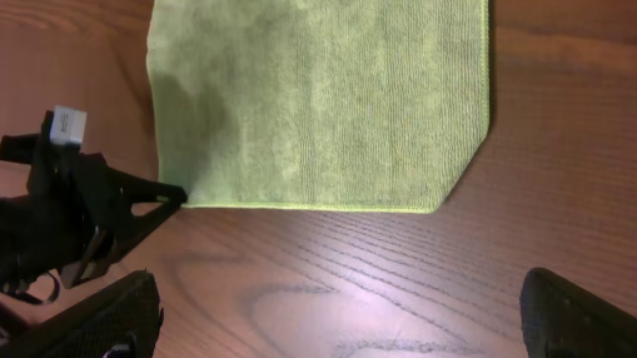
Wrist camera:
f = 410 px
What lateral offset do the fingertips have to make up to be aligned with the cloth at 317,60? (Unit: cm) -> left by 1.5 cm
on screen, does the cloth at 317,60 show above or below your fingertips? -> above
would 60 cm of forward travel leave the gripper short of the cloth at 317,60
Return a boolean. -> false
